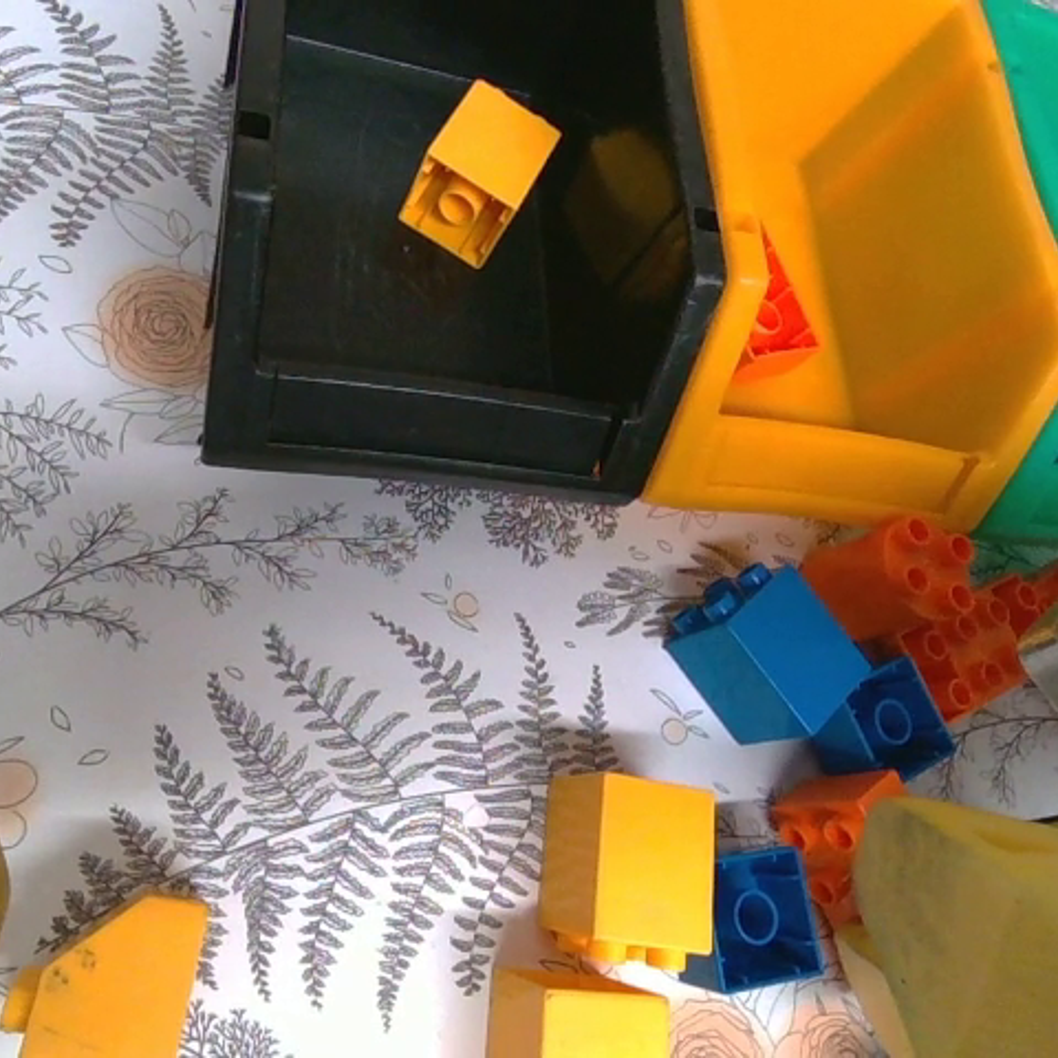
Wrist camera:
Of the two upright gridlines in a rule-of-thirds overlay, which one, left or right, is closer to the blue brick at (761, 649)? Right
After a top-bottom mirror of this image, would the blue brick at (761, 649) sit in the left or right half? Right
